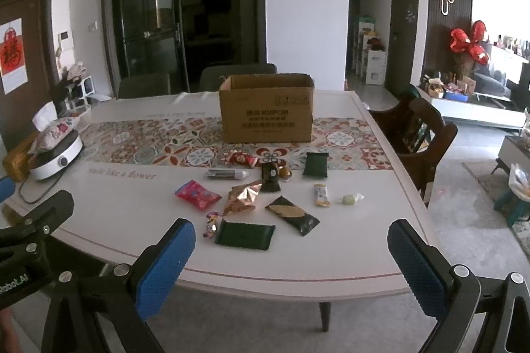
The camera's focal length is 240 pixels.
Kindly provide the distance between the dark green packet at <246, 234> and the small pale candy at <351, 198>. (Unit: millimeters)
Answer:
201 mm.
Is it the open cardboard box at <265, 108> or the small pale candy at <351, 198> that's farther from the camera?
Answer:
The open cardboard box.
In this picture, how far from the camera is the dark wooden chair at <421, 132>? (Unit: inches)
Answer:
30.3 in.
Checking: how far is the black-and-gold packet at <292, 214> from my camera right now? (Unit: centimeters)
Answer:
39.0 cm.
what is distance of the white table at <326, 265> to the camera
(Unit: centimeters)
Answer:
31.4 cm.
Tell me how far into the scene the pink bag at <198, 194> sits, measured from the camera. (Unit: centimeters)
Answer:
41.4 cm.
